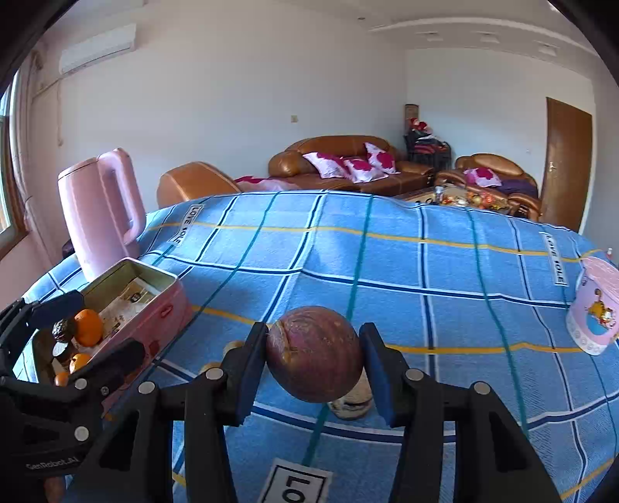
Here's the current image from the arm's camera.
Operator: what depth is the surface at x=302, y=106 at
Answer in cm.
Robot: 235.0 centimetres, roughly.
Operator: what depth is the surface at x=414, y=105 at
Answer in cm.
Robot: 329.5 centimetres, roughly.
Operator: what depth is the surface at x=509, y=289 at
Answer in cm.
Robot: 21.8 centimetres, roughly.
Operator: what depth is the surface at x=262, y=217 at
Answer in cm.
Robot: 35.8 centimetres, roughly.
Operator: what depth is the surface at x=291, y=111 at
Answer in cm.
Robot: 230.4 centimetres, roughly.
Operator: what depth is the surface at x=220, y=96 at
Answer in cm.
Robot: 176.5 centimetres, roughly.
